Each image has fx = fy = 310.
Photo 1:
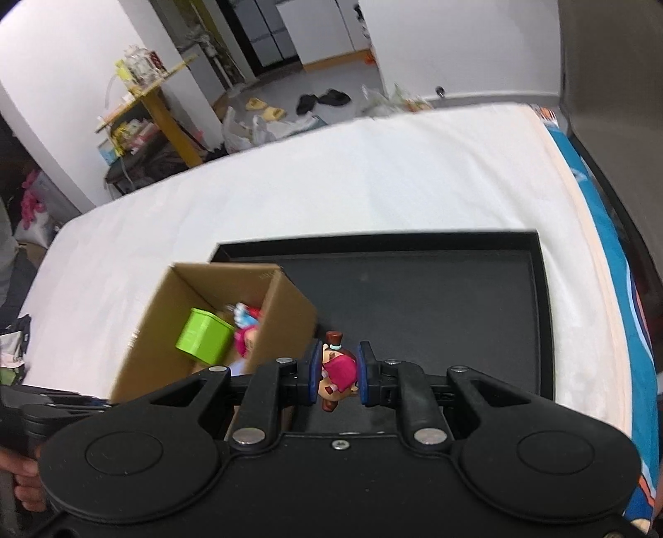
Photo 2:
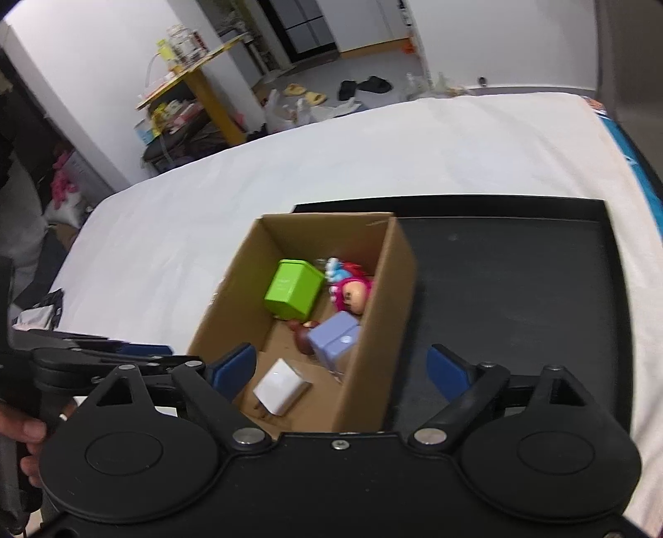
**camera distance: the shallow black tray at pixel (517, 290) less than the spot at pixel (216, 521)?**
no

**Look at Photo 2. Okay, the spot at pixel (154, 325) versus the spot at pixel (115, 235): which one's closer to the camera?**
That's the spot at pixel (154, 325).

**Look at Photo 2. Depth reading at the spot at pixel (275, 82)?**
That's 249.9 cm.

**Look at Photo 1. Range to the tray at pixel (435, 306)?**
Somewhere near 30.4 cm.

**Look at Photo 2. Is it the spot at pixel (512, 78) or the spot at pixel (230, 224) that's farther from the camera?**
The spot at pixel (512, 78).

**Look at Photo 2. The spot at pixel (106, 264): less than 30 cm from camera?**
no

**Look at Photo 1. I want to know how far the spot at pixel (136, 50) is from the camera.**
That's 82.2 cm.

